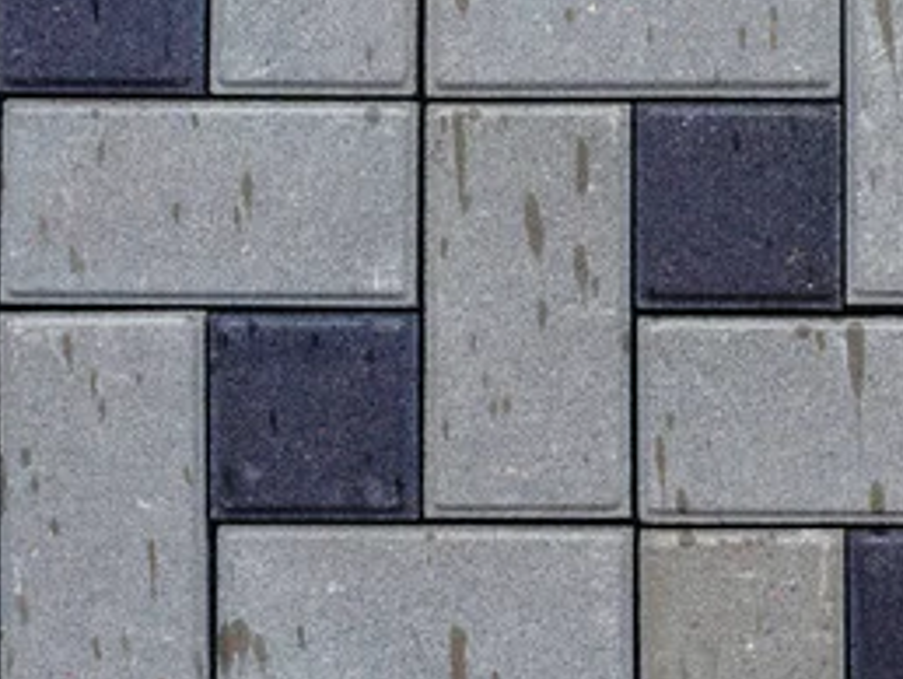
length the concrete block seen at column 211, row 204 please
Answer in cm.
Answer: 19.8 cm
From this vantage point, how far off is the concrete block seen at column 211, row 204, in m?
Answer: 1.305 m
